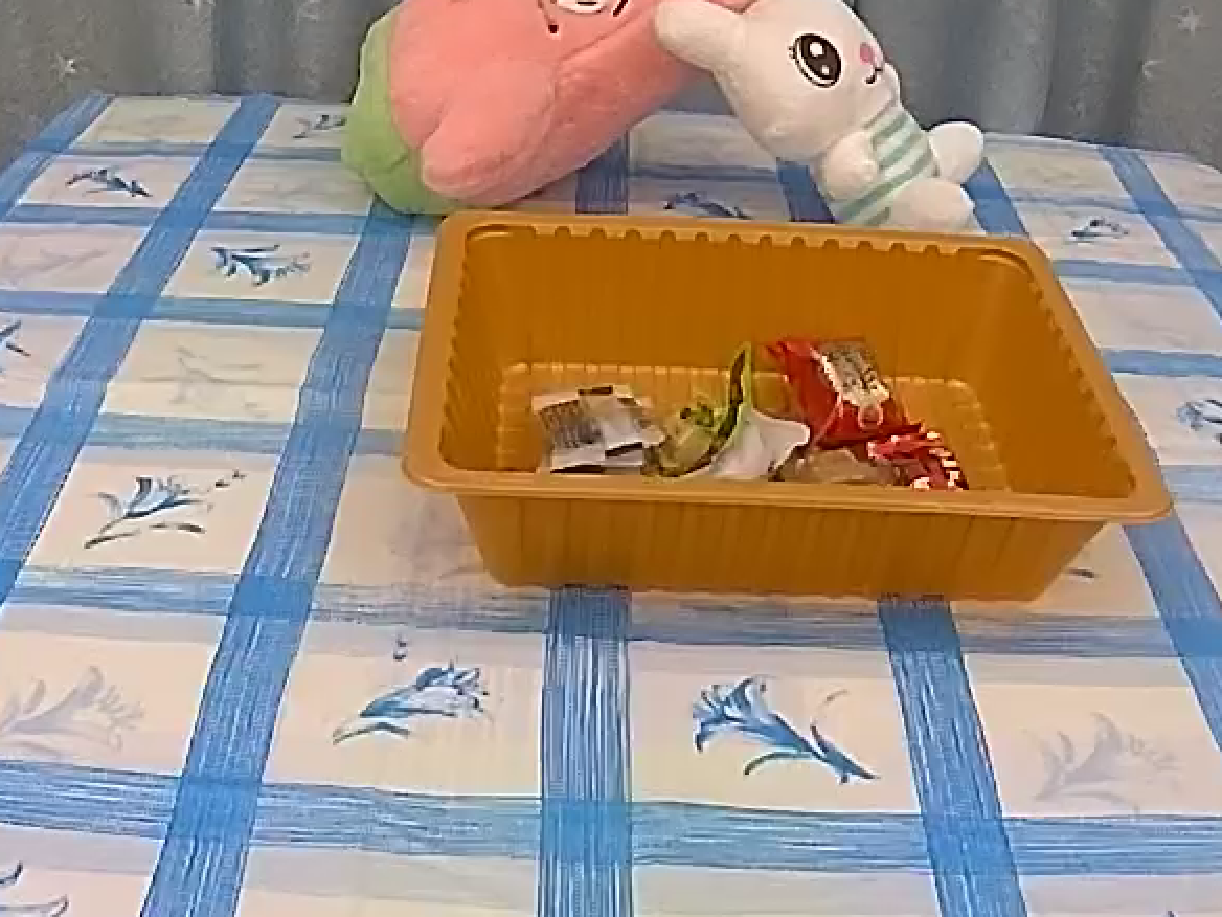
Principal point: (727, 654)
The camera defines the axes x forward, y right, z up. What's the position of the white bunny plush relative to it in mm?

754, 65, 254

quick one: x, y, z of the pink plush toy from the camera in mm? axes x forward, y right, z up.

761, -82, 253

